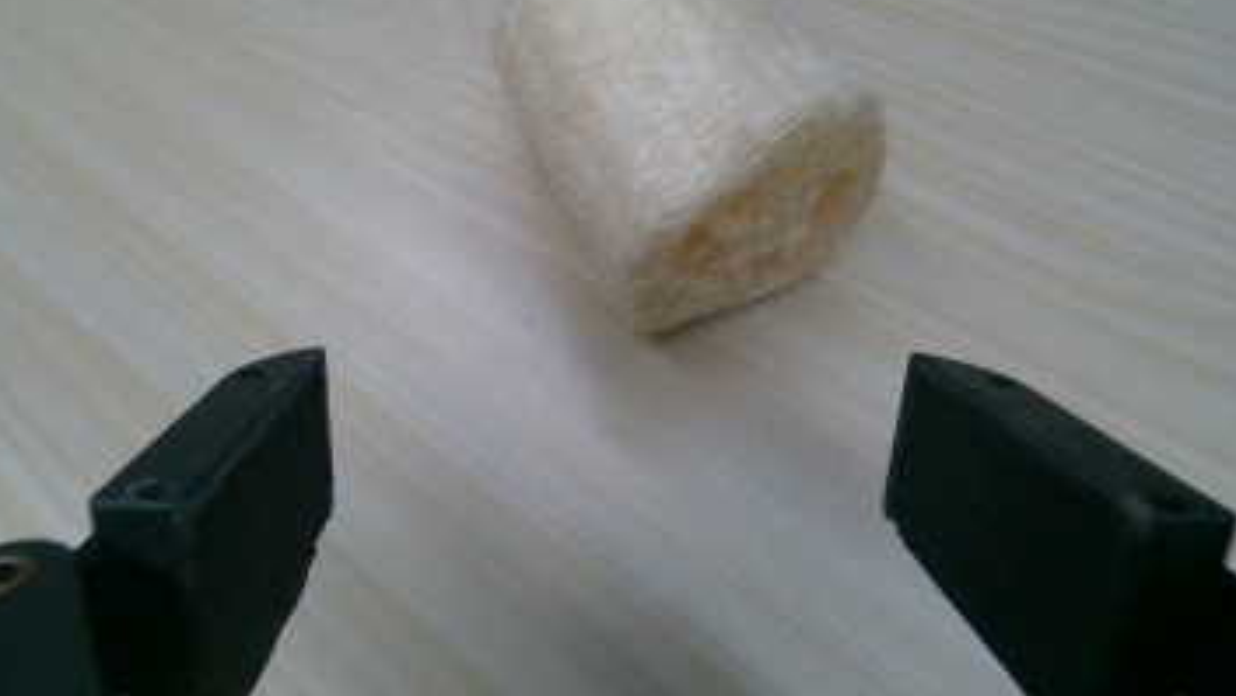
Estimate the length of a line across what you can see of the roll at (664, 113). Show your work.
Real size ≈ 5.5 cm
Endpoints: (545, 172), (813, 42)
Size in pixels = sqrt((813 - 545)^2 + (172 - 42)^2) = 298 px
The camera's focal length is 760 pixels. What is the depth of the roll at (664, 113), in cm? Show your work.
Depth = focal length * real size / size in pixels = 760 * 5.5 / 298 = 14.0 cm
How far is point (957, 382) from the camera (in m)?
0.08
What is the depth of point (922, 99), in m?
0.21
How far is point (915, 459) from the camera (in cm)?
9.0
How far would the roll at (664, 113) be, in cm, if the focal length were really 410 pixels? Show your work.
Depth = focal length * real size / size in pixels = 410 * 5.5 / 298 = 7.6 cm
